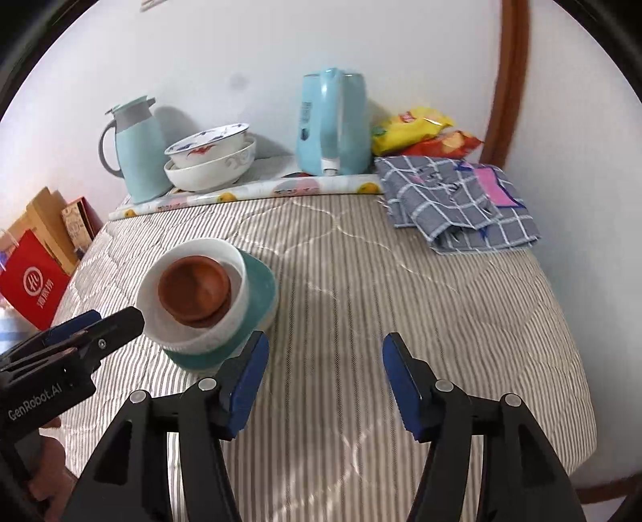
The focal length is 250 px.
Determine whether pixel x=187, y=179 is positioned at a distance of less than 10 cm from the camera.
No
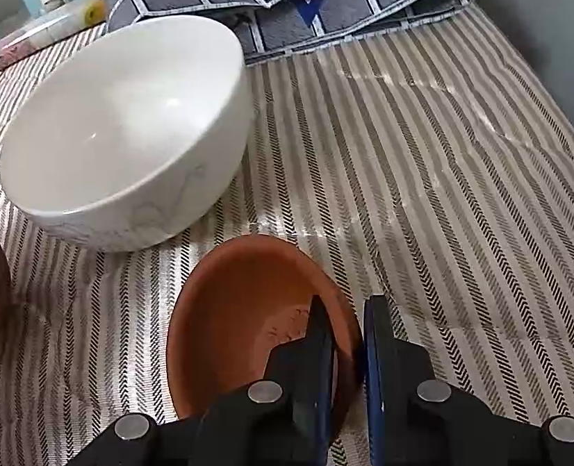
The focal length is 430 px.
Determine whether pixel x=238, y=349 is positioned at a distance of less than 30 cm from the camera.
Yes
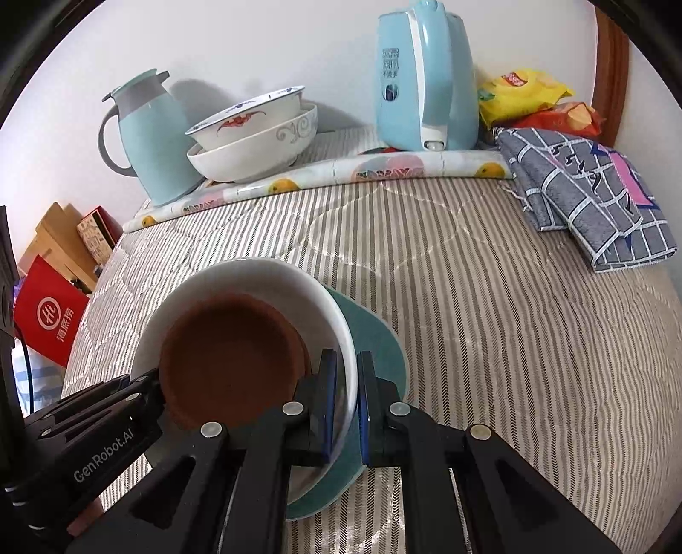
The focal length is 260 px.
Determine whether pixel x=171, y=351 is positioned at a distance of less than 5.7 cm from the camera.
No
